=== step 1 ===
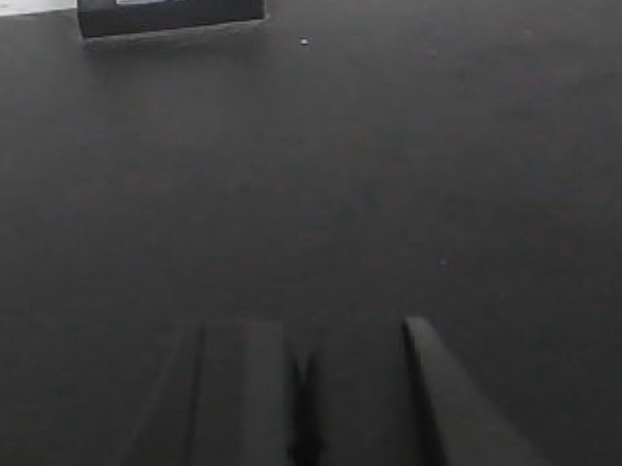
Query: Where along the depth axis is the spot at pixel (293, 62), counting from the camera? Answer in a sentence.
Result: The picture puts the spot at pixel (293, 62) at a depth of 62.8 centimetres.
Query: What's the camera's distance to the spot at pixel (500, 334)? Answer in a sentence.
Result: The spot at pixel (500, 334) has a depth from the camera of 38.2 centimetres.
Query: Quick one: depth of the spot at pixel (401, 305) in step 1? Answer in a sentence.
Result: The spot at pixel (401, 305) in step 1 has a depth from the camera of 40.4 centimetres.
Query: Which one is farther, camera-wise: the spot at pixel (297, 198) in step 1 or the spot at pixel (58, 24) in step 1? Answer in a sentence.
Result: When the spot at pixel (297, 198) in step 1 and the spot at pixel (58, 24) in step 1 are compared by camera distance, the farther is the spot at pixel (58, 24) in step 1.
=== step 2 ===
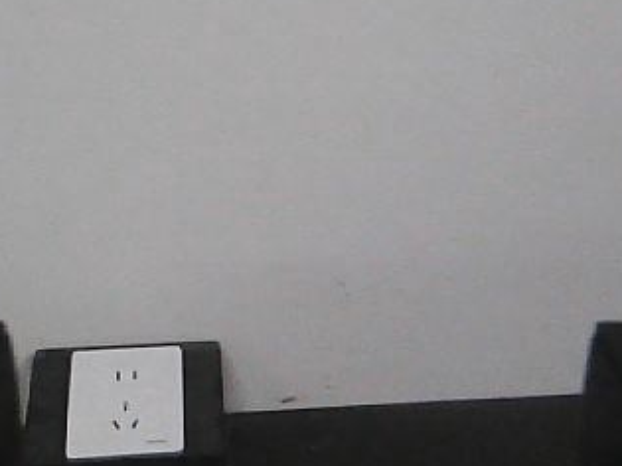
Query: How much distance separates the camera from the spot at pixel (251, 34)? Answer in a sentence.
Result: The spot at pixel (251, 34) appears at a camera distance of 71.7 centimetres.
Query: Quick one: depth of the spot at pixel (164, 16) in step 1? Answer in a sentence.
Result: The spot at pixel (164, 16) in step 1 lies at roughly 69.0 centimetres from the camera.
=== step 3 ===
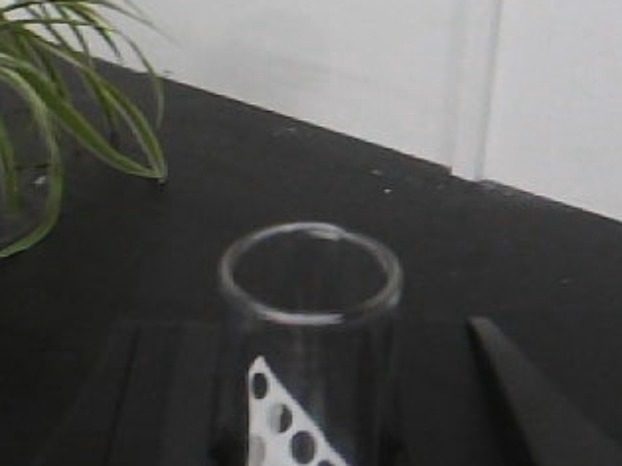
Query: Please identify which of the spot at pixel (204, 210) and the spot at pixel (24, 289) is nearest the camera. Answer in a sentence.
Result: From the camera's viewpoint, the closer of the spot at pixel (204, 210) and the spot at pixel (24, 289) is the spot at pixel (24, 289).
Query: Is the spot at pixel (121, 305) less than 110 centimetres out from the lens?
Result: Yes.
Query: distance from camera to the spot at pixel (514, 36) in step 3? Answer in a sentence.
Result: Looking through the camera, the spot at pixel (514, 36) in step 3 is about 84.9 centimetres away.
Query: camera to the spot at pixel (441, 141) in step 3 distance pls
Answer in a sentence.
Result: From where the picture was taken, the spot at pixel (441, 141) in step 3 is about 93.7 centimetres away.
